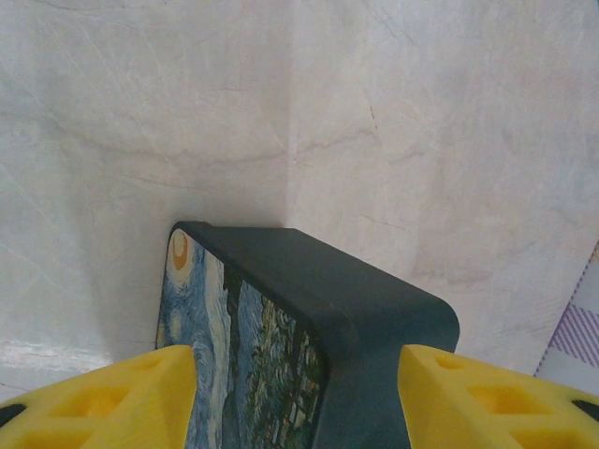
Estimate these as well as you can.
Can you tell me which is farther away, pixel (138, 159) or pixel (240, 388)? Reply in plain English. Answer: Pixel (138, 159) is further.
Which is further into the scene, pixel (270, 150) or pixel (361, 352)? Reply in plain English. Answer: Probably pixel (270, 150).
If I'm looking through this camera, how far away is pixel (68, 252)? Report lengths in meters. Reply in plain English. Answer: Approximately 0.173 m.
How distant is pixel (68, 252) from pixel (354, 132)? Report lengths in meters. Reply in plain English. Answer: My estimate is 0.184 m.
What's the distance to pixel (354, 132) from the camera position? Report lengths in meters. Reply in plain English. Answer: I'd estimate 0.251 m.
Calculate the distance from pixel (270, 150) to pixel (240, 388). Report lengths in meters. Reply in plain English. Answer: Around 0.133 m, point to point.
